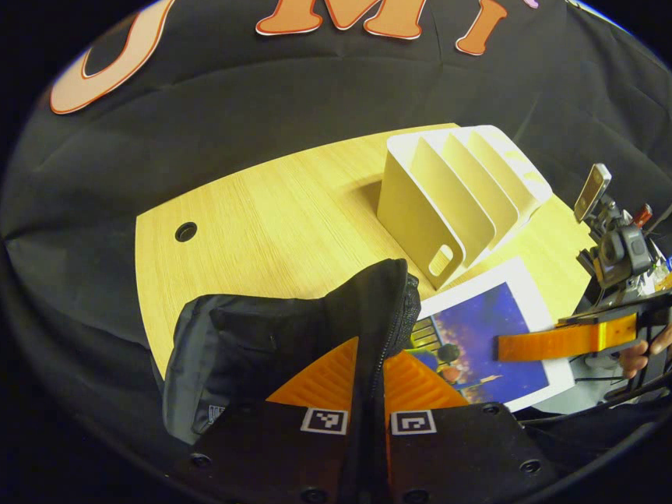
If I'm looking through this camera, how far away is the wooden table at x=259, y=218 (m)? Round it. 0.51
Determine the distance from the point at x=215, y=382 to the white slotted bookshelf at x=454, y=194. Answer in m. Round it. 0.48
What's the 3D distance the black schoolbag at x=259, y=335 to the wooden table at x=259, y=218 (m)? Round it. 0.29
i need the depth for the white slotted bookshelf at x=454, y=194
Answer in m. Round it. 0.37
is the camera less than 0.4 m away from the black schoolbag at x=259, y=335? Yes
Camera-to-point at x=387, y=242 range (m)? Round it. 0.48
